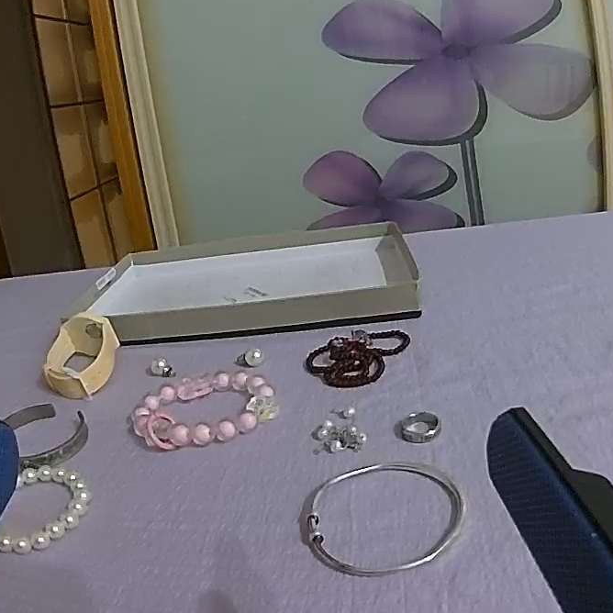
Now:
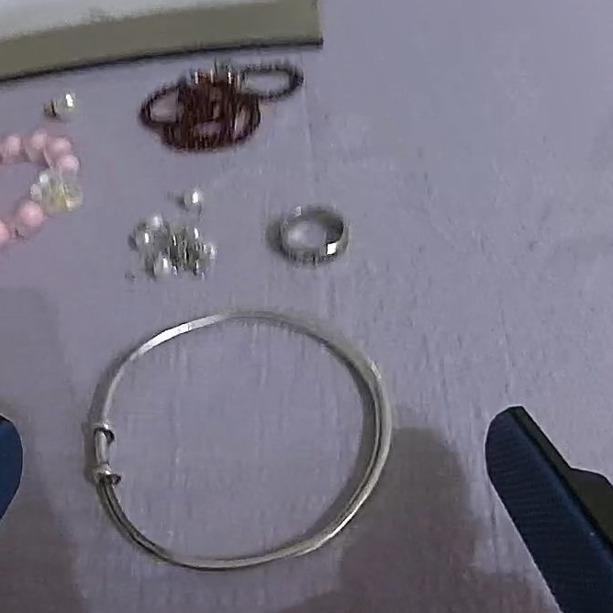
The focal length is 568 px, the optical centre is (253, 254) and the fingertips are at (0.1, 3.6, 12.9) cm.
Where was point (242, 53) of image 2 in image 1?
[368, 324]
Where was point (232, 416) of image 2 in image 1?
[382, 509]
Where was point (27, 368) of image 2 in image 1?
[260, 493]
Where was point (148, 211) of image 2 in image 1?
[322, 419]
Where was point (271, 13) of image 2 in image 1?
[385, 295]
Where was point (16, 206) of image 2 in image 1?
[238, 414]
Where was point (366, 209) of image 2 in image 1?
[452, 410]
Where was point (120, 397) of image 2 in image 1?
[320, 503]
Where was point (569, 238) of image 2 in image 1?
[575, 411]
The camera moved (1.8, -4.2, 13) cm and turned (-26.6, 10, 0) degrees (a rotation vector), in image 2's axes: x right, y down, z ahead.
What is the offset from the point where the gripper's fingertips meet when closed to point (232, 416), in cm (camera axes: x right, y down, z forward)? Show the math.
In image 1: (382, 509)
Lens distortion: too large to triangulate
Depth by eye ≈ 13.3 cm
Right of the camera = (x - centre x) · depth / focal length = (232 - 253) · 13.3 / 568 = -0.5 cm
Down from the camera = (y - centre y) · depth / focal length = (416 - 254) · 13.3 / 568 = 3.8 cm
Offset = (right, down, depth) - fingertips = (-0.5, 3.8, 13.3) - (0.1, 3.6, 12.9) = (-0.6, 0.2, 0.4) cm
Between the fingers? yes
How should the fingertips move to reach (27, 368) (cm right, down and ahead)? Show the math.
In image 1: (260, 493)
Lens distortion: too large to triangulate
Depth by eye ≈ 14.7 cm
Right of the camera ≈ -6.3 cm
Down from the camera ≈ 3.2 cm
Offset = (right, down, depth) - fingertips = (-6.3, 3.2, 14.7) - (0.1, 3.6, 12.9) = (-6.4, -0.4, 1.8) cm
Between the fingers? no
